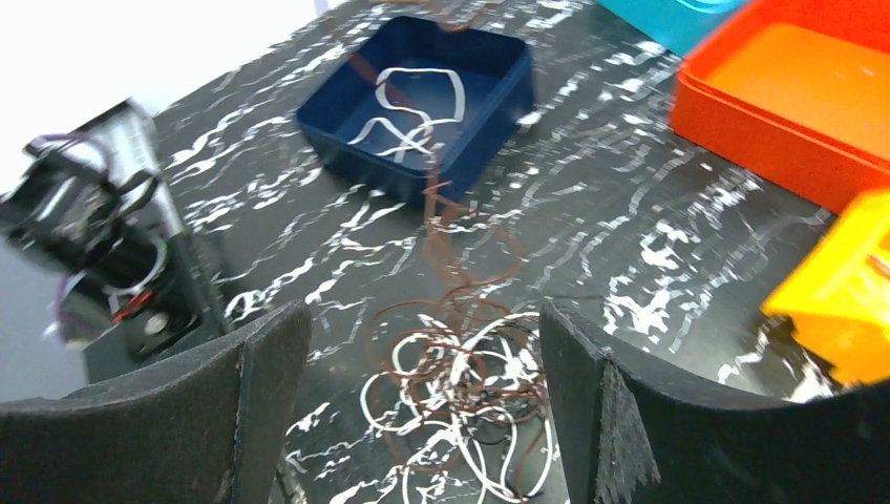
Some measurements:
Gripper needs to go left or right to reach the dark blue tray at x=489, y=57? Right, as far as I can tell.
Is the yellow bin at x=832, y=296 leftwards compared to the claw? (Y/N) N
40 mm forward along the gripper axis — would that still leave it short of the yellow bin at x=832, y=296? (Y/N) Y
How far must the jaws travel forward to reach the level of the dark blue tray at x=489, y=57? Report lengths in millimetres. Approx. 385 mm.
